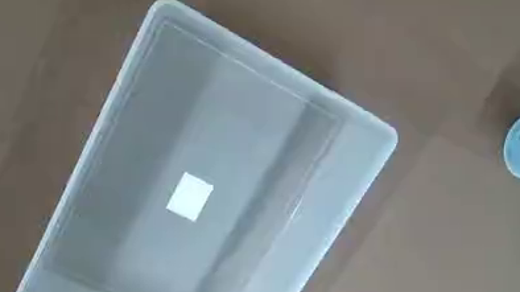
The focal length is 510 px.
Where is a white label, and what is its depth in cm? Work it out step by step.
Location: (193, 192)
Opposite edges: (180, 214), (198, 179)
Apparent size = √((198 - 180)² + (214 - 179)²) = 39 px
True size ≈ 4.4 cm
Distance from the camera = focal length · true size / apparent size = 510 · 4.4 / 39 = 57.5 cm
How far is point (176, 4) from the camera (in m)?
0.395
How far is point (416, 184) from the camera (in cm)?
57.8
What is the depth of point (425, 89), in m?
0.541
